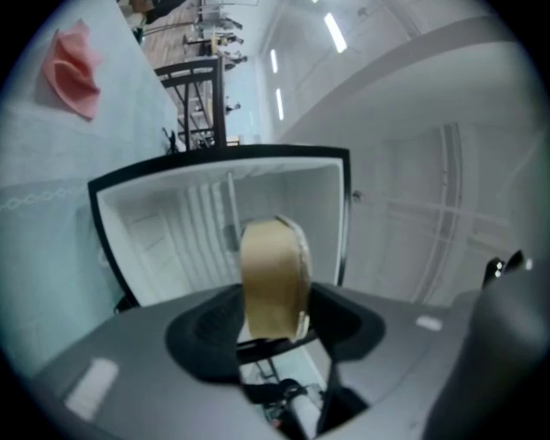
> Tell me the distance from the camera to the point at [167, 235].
Somewhere near 31.1 centimeters.
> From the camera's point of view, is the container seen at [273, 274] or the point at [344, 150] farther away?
It would be the point at [344, 150].
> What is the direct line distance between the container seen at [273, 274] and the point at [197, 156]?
Around 16.5 centimeters.
